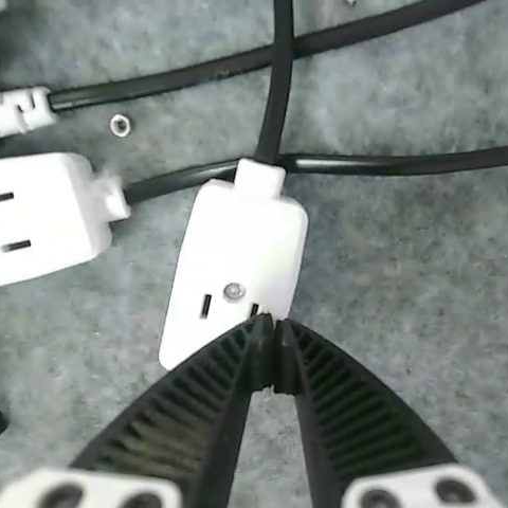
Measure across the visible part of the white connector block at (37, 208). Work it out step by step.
Real span ≈ 2.9 cm
Edges: (27, 157), (50, 272)
Apparent span = √((50 − 27)² + (272 − 157)²) = 117 px
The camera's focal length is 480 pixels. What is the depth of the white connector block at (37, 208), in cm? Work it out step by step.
Depth = focal length × real span / apparent span = 480 × 2.9 / 117 = 11.9 cm
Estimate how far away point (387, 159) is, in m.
0.13
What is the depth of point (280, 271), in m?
0.12
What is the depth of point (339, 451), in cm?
8.5
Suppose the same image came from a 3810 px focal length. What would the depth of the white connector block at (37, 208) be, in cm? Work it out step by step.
Depth = focal length × real span / apparent span = 3810 × 2.9 / 117 = 94.4 cm
